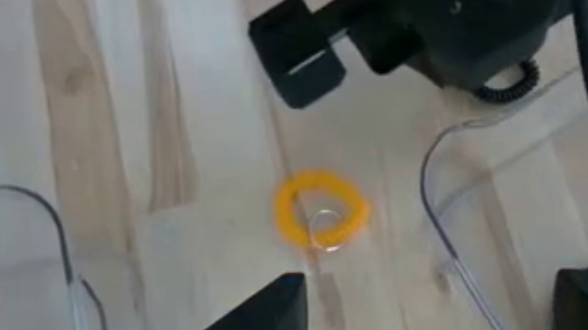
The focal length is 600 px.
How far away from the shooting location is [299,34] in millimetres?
283

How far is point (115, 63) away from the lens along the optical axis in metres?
0.419

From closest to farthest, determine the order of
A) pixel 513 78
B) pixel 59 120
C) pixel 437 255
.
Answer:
pixel 437 255 → pixel 513 78 → pixel 59 120

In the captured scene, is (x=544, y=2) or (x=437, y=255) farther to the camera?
(x=437, y=255)

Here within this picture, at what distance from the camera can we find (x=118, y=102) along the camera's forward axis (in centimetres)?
40.9

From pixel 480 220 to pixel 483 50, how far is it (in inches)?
5.82

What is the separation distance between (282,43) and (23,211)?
0.694 ft

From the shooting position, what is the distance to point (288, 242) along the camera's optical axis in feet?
1.193

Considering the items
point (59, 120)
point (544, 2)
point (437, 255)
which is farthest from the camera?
point (59, 120)

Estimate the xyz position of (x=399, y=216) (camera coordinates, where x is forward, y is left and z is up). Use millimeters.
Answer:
(359, -64, -31)

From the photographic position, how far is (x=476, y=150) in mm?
364

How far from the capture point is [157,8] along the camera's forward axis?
1.402 ft

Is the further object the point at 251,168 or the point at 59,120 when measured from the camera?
the point at 59,120

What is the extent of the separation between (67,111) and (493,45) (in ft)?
0.943

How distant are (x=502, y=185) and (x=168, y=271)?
20.9 centimetres

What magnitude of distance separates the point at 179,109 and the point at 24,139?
0.099m

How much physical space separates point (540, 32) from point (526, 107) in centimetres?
14.8

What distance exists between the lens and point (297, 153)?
1.248 feet

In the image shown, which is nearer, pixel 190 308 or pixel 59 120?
pixel 190 308

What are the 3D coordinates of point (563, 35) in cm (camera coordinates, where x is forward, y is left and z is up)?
(37.9, -17.7, 8.6)

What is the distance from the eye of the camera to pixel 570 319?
3.60 inches

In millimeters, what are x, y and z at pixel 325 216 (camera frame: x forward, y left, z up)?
(365, -20, -32)

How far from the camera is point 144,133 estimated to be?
400 mm
